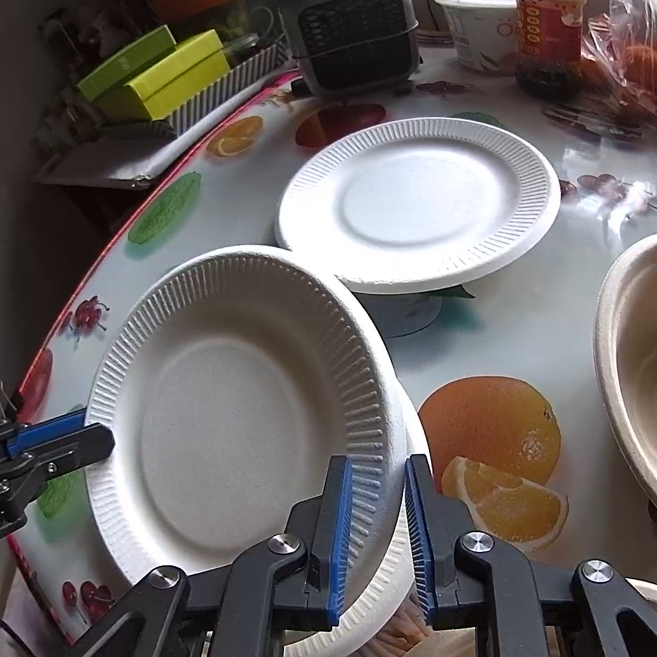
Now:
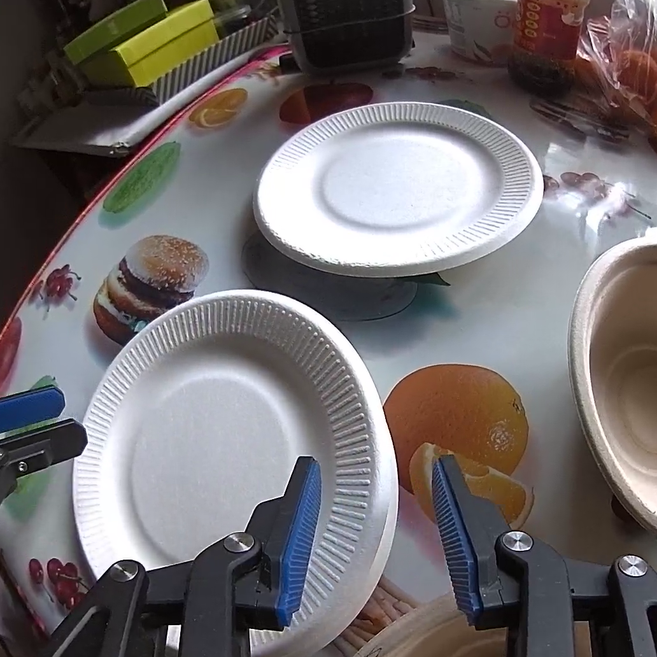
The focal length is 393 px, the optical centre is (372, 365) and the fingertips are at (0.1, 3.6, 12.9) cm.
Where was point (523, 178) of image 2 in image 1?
[539, 185]
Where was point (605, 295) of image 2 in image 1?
[628, 294]
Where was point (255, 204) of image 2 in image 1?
[277, 229]
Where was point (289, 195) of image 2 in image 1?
[311, 218]
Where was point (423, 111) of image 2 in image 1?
[436, 126]
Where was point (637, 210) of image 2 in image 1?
out of view
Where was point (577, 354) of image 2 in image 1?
[602, 356]
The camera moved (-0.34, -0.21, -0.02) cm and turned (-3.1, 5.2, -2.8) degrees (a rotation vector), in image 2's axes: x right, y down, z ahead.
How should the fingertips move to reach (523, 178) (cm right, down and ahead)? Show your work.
Match in image 1: (539, 185)
Lens distortion: too large to triangulate
Depth by eye ~ 20.2 cm
Right of the camera ~ 9.0 cm
Down from the camera ~ -11.1 cm
From the fingertips = (right, down, depth) - fingertips = (9.0, -11.1, 20.2) - (0.1, 3.6, 12.9) = (8.9, -14.7, 7.3) cm
Between the fingers? no
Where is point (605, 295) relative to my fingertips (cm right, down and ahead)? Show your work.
Match in image 1: (628, 294)
Lens distortion: too large to triangulate
Depth by eye ~ 13.6 cm
Right of the camera ~ 9.3 cm
Down from the camera ~ -2.8 cm
From the fingertips = (right, down, depth) - fingertips = (9.3, -2.8, 13.6) - (0.1, 3.6, 12.9) = (9.2, -6.4, 0.7) cm
Between the fingers? no
